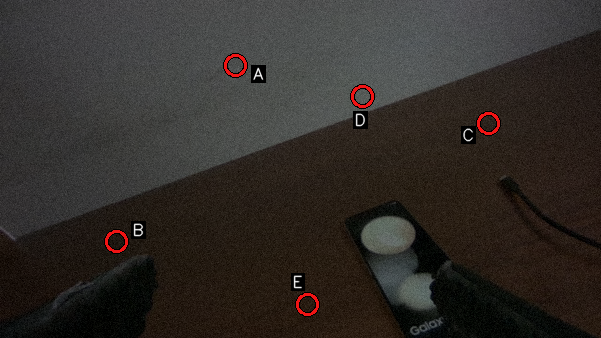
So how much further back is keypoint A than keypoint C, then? About 94 millimetres further away.
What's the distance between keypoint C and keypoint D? Estimated: 239 millimetres.
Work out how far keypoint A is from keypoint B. Straight line: 360 millimetres.
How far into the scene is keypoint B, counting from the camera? The camera is 492 millimetres from keypoint B.
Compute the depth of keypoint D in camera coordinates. It's about 616 millimetres away.
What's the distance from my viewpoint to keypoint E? That's 286 millimetres.
